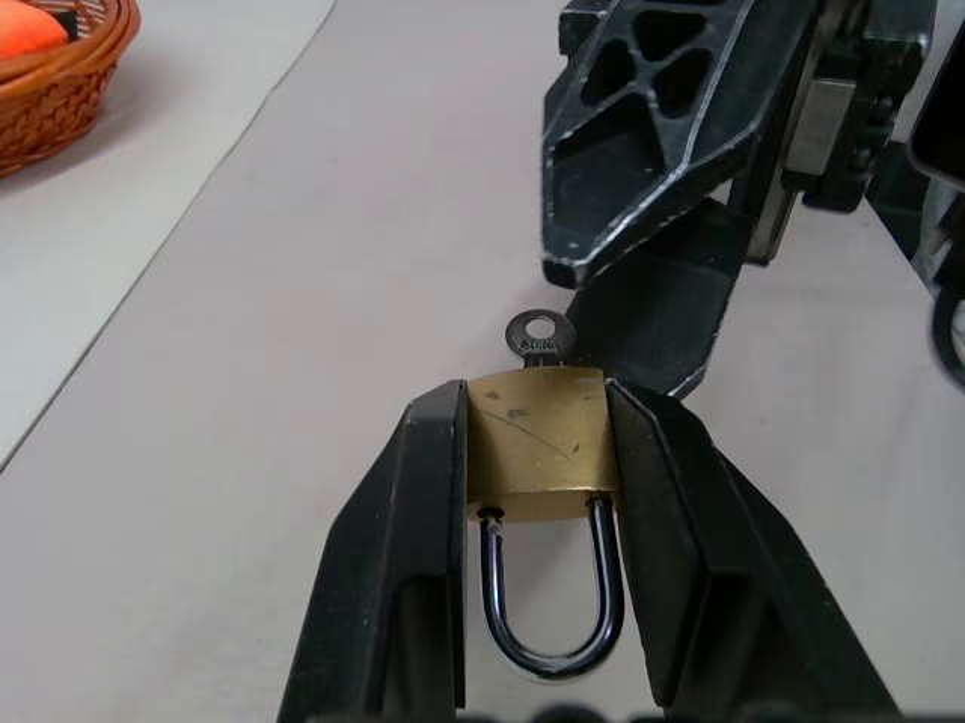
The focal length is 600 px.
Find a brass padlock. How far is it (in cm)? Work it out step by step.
Location: (540, 440)
Edges: (536, 310), (550, 679)
Span in pixels = sqrt((550 - 536)^2 + (679 - 310)^2) = 369 px
Real span ≈ 5.9 cm
Depth = focal length * real span / span in pixels = 600 * 5.9 / 369 = 9.6 cm
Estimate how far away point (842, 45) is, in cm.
9.4
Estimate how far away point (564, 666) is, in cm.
8.1
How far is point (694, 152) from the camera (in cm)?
7.2
